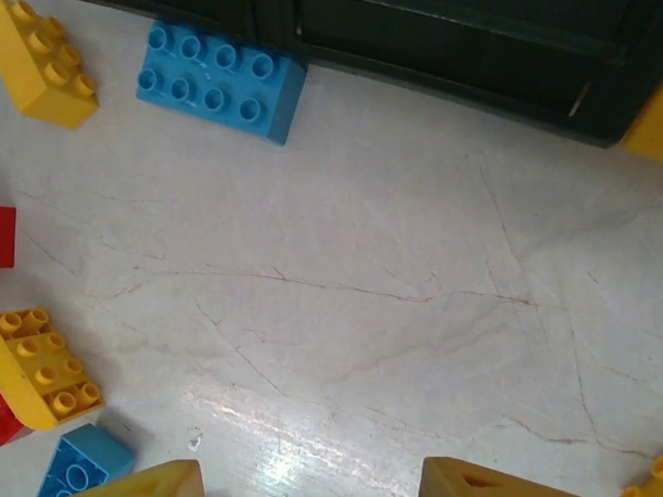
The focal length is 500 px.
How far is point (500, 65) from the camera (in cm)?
14.2
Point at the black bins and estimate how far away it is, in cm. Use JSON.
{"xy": [446, 49], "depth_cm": 14.6}
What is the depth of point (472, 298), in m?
0.189
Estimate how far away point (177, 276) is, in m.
0.230
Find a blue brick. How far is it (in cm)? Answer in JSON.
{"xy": [221, 79], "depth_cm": 19.3}
